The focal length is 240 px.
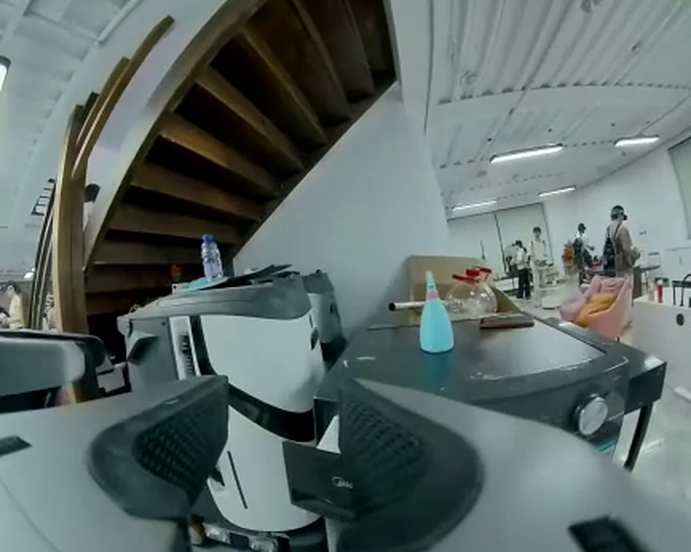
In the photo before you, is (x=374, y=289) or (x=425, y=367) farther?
(x=374, y=289)

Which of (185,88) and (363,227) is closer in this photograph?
(185,88)

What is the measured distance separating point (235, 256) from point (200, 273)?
362mm

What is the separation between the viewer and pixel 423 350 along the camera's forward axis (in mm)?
635

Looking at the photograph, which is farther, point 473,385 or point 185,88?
point 185,88

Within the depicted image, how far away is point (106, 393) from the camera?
3.267ft

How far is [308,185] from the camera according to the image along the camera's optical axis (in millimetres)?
1891

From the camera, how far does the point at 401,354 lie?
24.59 inches

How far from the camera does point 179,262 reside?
1511mm

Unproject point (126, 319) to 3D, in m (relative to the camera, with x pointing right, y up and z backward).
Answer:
(-0.737, -0.169, -0.608)

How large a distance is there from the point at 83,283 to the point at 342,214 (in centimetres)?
182.7

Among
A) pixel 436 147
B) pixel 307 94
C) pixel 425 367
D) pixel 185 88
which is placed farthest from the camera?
pixel 436 147

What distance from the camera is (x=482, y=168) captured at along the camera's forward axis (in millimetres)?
3927

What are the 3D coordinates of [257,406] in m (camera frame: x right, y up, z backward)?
(-0.231, -0.372, -0.603)

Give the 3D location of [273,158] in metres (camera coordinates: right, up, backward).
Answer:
(-0.487, 0.842, -1.538)

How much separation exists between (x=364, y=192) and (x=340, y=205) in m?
0.21

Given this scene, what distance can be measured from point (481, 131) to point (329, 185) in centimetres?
263.5

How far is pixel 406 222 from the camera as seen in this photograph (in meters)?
1.86

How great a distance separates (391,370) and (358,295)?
1.37 m

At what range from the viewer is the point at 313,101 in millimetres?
1434

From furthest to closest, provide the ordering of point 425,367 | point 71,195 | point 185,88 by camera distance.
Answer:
point 71,195 → point 185,88 → point 425,367

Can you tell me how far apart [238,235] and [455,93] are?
263.2 centimetres

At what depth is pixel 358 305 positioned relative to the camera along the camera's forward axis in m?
1.90
